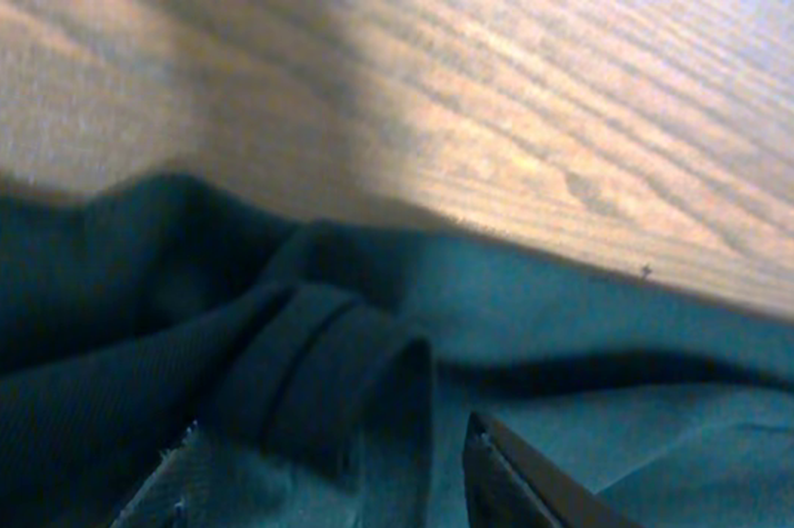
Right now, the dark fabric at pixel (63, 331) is 3 inches from the gripper tips.
